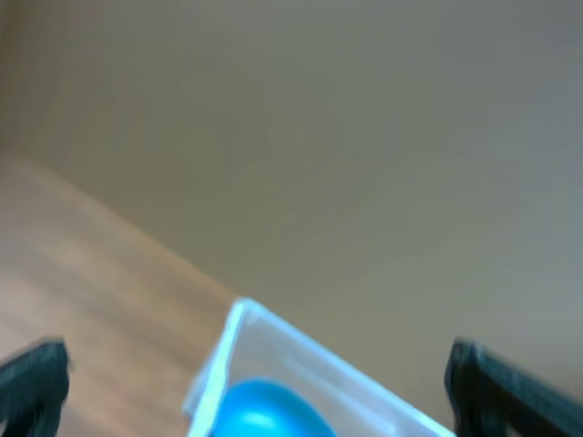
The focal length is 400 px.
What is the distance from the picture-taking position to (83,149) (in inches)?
27.14

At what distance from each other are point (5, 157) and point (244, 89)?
0.418 m

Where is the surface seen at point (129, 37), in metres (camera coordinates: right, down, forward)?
(-0.263, -0.294, 0.618)

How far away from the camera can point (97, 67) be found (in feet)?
2.089

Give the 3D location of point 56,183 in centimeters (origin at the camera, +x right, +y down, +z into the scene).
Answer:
(-40.9, -6.0, 65.3)

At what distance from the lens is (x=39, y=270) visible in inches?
19.21

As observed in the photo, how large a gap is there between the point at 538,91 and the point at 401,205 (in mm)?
258

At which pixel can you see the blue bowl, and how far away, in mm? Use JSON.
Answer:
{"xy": [265, 410], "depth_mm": 484}

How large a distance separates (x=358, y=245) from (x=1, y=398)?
0.680 meters

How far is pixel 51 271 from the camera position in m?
0.499

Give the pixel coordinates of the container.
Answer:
[233,352]

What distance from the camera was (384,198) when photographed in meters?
0.689

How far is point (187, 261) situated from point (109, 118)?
290mm

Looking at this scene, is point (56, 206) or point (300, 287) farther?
point (300, 287)

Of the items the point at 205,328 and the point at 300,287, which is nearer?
the point at 205,328

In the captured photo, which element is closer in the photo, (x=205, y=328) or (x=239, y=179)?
(x=205, y=328)

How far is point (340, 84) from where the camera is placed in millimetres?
625

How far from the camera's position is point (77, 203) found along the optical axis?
2.122ft

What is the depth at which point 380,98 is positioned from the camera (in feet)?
2.064
